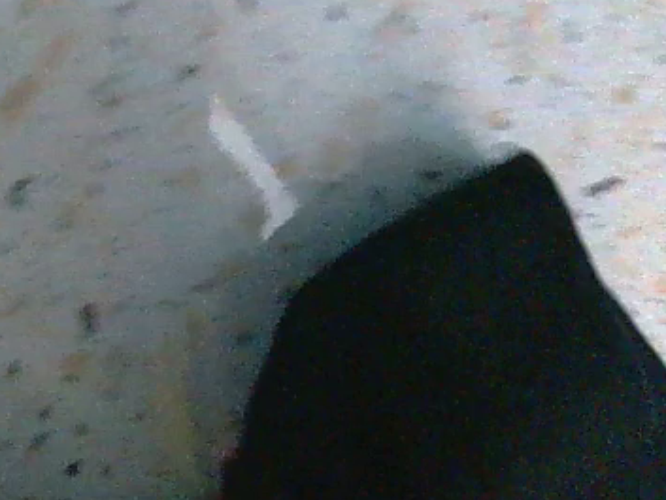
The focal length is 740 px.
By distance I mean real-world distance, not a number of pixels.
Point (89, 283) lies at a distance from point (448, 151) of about 43 mm.
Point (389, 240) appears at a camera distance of 86 mm.
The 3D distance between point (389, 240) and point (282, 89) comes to 21 mm.
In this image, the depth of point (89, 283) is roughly 76 mm.
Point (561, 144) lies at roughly 92 mm from the camera.
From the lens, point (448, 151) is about 87 mm away.
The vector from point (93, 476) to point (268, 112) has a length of 45 mm.
